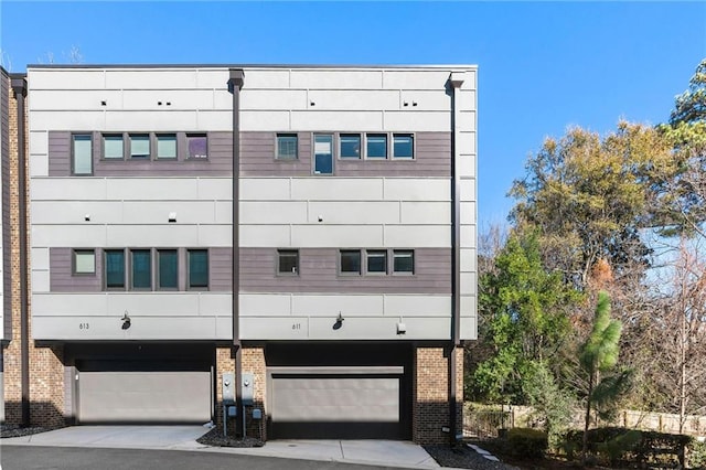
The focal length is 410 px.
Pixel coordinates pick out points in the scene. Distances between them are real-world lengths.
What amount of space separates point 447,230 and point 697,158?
1244cm

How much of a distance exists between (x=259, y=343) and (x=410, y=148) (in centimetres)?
664

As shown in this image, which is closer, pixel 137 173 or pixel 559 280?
pixel 137 173

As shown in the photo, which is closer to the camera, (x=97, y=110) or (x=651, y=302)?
(x=97, y=110)

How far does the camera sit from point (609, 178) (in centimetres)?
2197

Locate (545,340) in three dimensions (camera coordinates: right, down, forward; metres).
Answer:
(7.71, 4.22, 16.22)

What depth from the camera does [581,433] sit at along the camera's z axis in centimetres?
1079

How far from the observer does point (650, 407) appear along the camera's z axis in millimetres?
13812

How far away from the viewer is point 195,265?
10812mm

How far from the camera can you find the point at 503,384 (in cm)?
1538

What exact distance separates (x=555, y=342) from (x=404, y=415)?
25.2 ft

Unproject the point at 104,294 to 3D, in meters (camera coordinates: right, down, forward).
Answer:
(-6.55, 1.55, 10.66)

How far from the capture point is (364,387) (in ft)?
37.3

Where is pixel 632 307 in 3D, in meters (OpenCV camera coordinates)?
(10.34, 2.67, 14.98)

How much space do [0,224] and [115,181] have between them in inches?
119

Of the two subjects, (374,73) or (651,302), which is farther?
(651,302)

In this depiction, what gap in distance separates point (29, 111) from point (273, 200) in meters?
6.92

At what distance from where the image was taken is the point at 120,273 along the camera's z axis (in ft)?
35.3

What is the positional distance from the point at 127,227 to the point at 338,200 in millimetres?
5629

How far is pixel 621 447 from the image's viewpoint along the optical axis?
9.48 metres

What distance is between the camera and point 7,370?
10.7m
